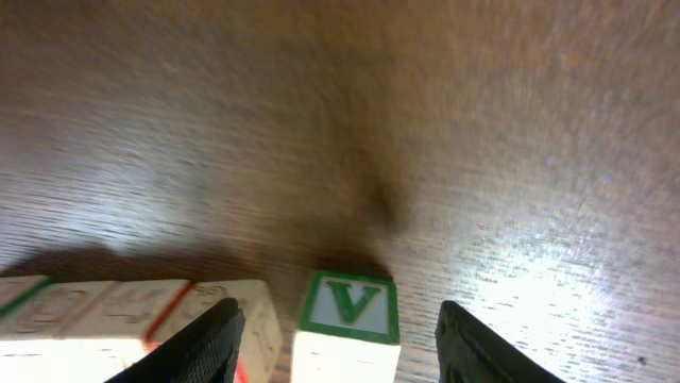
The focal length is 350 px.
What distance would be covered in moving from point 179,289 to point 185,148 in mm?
53

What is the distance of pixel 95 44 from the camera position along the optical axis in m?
0.103

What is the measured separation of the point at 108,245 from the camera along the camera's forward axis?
13.1 centimetres

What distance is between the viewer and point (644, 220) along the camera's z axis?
103 millimetres

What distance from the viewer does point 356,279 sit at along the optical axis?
11.9 centimetres

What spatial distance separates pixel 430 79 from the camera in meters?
0.096

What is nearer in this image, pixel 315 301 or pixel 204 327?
pixel 204 327

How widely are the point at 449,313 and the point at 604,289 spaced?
66mm

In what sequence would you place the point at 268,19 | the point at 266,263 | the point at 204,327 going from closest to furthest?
the point at 204,327, the point at 268,19, the point at 266,263

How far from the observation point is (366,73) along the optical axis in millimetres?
97

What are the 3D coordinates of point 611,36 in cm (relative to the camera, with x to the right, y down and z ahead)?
(7.0, -3.9, 8.7)

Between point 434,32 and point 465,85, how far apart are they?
0.017 metres

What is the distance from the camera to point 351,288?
11.4 centimetres

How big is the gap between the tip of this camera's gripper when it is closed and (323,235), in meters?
0.031

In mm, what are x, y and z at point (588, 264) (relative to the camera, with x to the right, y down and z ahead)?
(81, 24, 110)

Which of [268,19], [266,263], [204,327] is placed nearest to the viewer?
[204,327]

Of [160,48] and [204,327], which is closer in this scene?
[204,327]

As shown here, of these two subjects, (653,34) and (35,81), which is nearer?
(653,34)

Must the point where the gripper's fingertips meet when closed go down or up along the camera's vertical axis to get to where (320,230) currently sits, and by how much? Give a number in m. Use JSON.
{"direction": "up", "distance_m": 0.021}

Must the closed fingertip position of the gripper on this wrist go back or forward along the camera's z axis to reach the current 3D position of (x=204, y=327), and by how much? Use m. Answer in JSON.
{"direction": "back", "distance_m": 0.021}

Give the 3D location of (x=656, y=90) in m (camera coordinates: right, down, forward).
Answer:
(0.084, -0.026, 0.090)

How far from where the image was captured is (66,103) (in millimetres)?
111

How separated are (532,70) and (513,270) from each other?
63mm

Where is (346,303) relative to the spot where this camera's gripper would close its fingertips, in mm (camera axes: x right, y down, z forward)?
(3, 1, 13)

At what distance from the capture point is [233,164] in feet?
0.368

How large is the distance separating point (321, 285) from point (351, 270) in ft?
0.042

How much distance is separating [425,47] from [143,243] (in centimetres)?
11.8
